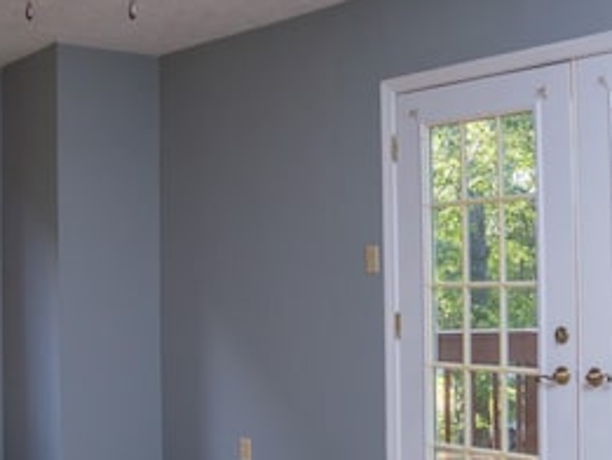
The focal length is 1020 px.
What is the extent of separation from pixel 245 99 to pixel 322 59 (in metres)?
0.61

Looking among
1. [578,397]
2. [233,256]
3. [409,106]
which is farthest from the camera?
[233,256]

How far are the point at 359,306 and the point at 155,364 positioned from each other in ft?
5.59

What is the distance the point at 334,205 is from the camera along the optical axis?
15.8 ft

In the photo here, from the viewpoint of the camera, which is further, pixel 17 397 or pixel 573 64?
pixel 17 397

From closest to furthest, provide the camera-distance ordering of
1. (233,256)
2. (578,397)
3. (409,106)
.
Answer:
(578,397)
(409,106)
(233,256)

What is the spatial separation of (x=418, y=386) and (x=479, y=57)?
1.39 metres

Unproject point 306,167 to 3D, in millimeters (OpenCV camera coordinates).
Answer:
(-2, -300, 4970)

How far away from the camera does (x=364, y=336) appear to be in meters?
4.62

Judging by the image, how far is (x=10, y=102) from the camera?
610cm

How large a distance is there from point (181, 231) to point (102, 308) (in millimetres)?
620

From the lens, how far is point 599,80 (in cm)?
376

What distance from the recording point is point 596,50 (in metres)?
3.76

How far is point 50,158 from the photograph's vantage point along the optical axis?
5.65 metres

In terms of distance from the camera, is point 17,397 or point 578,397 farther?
point 17,397

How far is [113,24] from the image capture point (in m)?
5.19

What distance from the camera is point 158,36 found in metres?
5.45

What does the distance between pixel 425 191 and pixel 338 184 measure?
54cm

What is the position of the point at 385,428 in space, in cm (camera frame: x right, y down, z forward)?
(35, 87, 449)

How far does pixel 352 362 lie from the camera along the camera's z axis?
4675 millimetres

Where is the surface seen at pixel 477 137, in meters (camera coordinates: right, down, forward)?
(0.69, -0.38, 4.19)

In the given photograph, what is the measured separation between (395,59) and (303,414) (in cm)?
173
